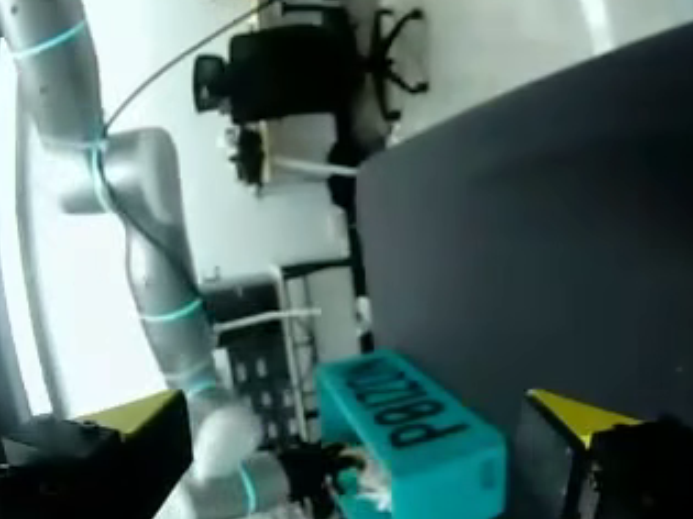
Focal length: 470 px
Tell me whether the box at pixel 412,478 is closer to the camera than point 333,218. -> Yes
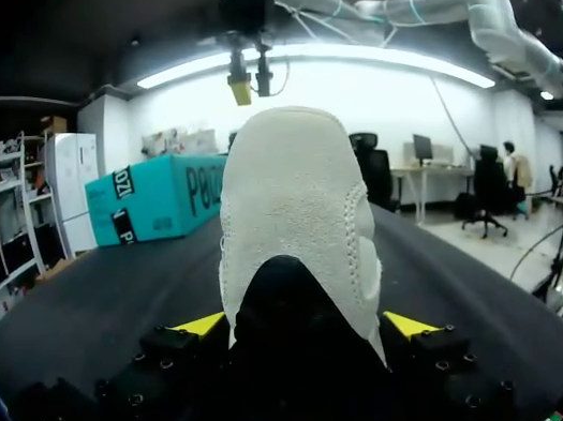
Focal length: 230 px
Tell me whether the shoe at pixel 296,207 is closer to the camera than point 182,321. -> Yes
